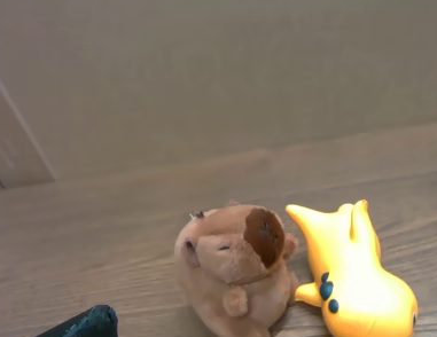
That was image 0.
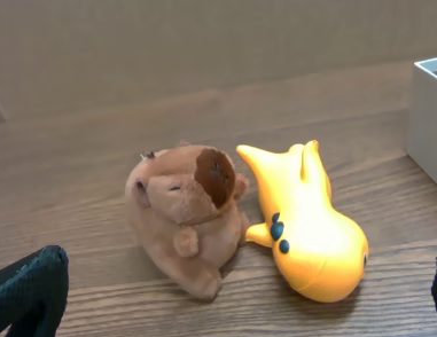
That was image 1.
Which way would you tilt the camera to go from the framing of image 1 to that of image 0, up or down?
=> up
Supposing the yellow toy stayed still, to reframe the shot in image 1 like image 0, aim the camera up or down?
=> up
